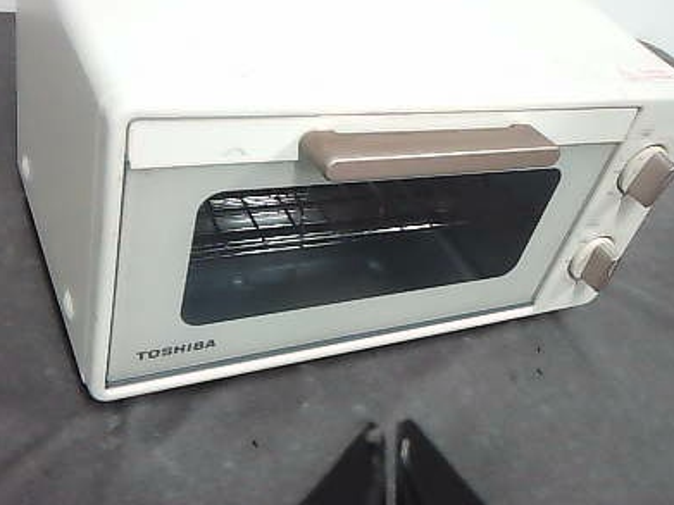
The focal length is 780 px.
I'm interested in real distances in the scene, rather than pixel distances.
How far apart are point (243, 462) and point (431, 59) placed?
0.240 metres

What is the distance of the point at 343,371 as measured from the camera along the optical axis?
0.503m

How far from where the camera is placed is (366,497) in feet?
0.308

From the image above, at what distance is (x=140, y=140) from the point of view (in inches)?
12.41

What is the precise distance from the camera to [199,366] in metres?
0.432

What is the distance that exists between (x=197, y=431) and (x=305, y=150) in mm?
186

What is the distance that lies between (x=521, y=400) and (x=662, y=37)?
902 mm

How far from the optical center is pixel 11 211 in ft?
1.798

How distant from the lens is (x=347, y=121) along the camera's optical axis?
352mm

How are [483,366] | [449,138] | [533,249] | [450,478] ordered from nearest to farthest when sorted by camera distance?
[450,478]
[449,138]
[533,249]
[483,366]

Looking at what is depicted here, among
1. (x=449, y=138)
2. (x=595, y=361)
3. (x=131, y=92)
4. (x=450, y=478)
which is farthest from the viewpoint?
(x=595, y=361)

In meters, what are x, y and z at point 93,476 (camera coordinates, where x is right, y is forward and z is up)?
(-0.123, 0.410, -0.115)

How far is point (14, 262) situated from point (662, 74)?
0.419m

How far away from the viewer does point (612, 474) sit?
19.24 inches

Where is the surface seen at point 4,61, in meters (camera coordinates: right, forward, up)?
(-0.279, 0.687, 0.162)

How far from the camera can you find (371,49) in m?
0.395

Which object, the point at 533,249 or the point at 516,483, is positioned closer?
the point at 516,483

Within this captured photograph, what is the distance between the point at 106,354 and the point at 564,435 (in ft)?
0.963

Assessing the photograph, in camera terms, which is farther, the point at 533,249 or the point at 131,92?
the point at 533,249

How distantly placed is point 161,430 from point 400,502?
360mm

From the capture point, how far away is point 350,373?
1.651 feet

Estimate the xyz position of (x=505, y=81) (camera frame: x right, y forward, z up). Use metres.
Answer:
(0.088, 0.405, 0.089)

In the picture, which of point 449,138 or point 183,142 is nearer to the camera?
point 183,142
